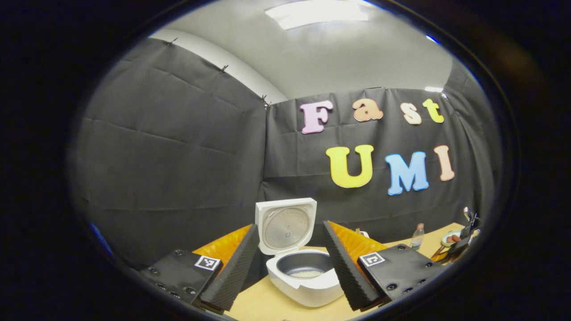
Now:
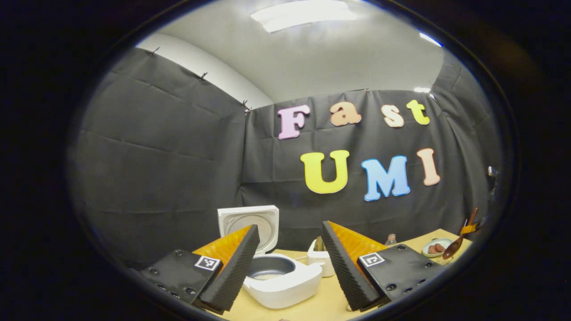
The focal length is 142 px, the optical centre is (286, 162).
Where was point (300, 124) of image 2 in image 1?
[324, 119]
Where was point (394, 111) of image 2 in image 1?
[412, 109]
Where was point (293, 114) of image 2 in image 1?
[316, 109]
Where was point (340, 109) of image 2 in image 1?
[362, 105]
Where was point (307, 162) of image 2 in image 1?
[332, 157]
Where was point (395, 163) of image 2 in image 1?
[415, 158]
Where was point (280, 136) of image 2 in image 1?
[304, 131]
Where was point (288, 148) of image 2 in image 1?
[313, 142]
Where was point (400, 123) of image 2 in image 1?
[418, 120]
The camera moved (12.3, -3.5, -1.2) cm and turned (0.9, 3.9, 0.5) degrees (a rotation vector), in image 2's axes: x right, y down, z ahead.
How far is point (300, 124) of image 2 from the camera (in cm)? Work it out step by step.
In image 1: (324, 119)
Lens distortion: too large to triangulate
Estimated depth ≈ 120.4 cm
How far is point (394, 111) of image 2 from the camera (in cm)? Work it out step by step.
In image 1: (412, 109)
Lens distortion: too large to triangulate
Estimated depth ≈ 91.4 cm
